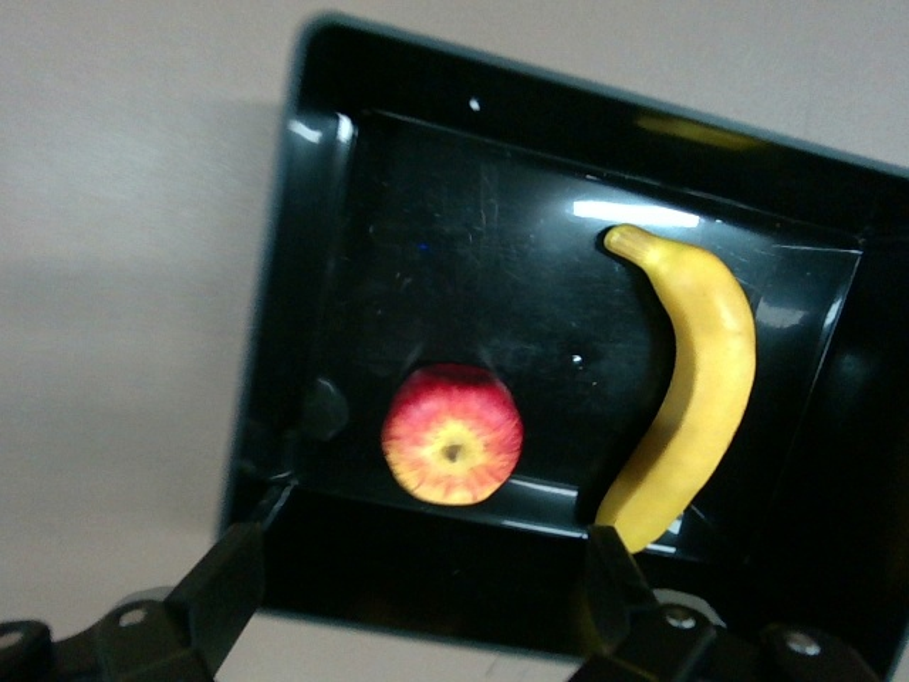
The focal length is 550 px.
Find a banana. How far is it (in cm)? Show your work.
Position in the image: (683, 446)
Endpoints: (673, 520), (681, 243)
Size in pixels = sqrt((681 - 673)^2 + (520 - 243)^2) = 277 px
Real size ≈ 15.2 cm
Distance = focal length * real size / size in pixels = 550 * 15.2 / 277 = 30.2 cm
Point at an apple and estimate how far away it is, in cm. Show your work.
Position in the image: (452, 429)
Endpoints: (385, 423), (520, 445)
Size in pixels = sqrt((520 - 385)^2 + (445 - 423)^2) = 137 px
Real size ≈ 6.7 cm
Distance = focal length * real size / size in pixels = 550 * 6.7 / 137 = 26.9 cm
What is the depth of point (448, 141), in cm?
29.5
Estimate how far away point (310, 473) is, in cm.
33.0
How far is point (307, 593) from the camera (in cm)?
26.0
